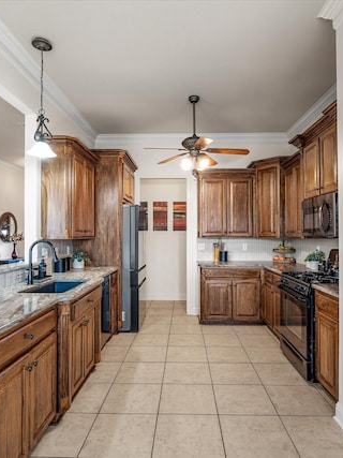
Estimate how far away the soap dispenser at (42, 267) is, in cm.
282.3
